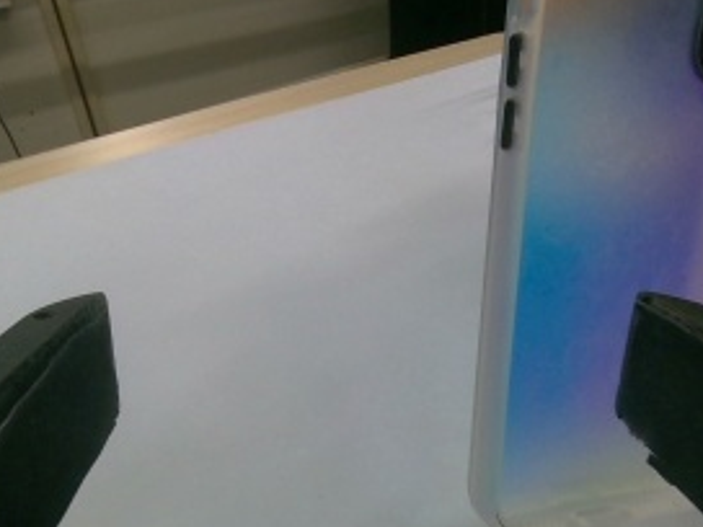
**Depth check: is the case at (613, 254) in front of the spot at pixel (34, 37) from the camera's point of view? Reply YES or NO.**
YES

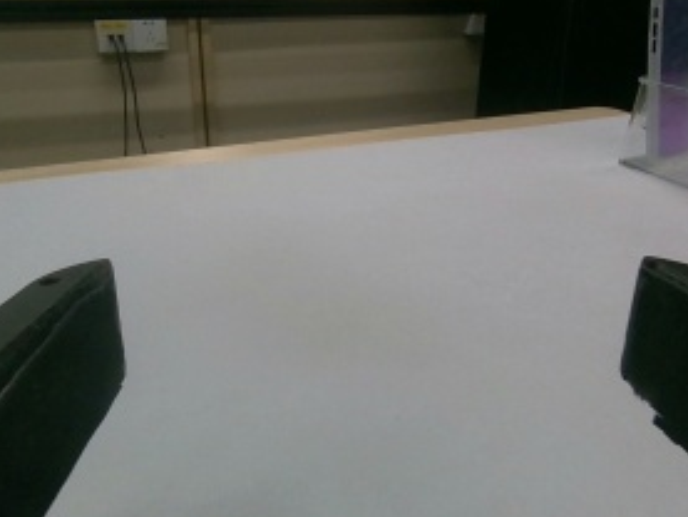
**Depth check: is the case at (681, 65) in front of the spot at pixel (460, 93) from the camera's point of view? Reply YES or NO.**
YES

